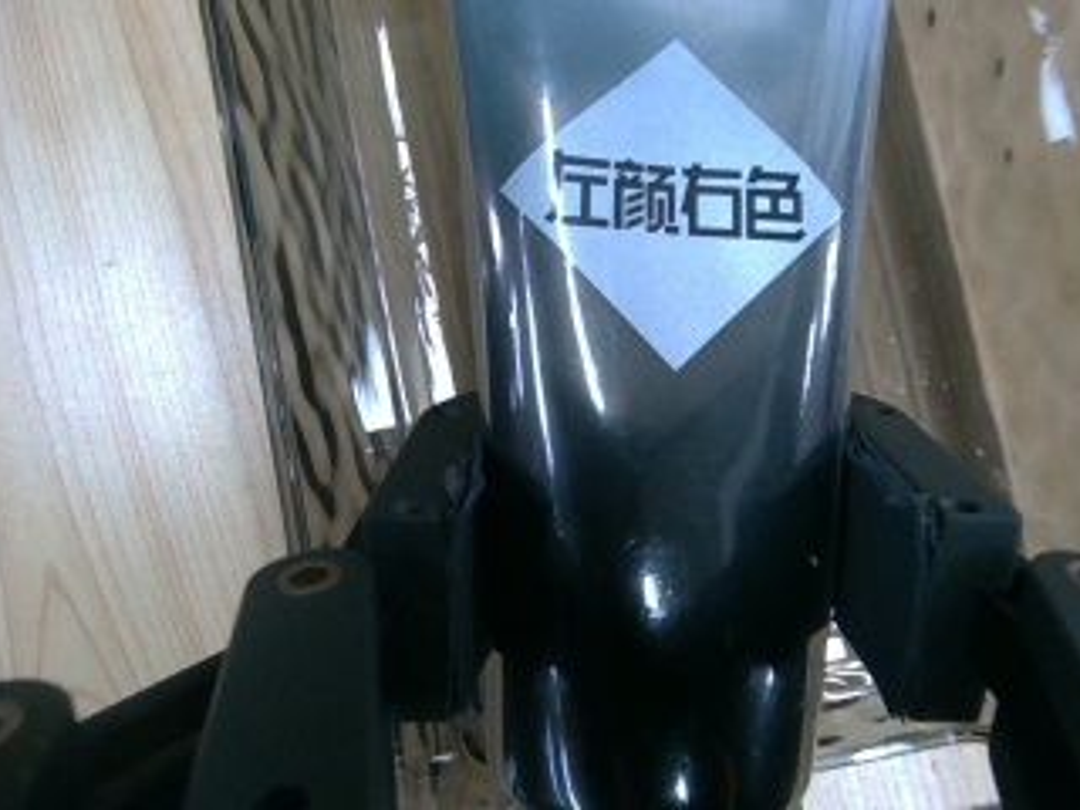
**Width of the silver diamond label please. Use inches.**
Approximately 1.0in

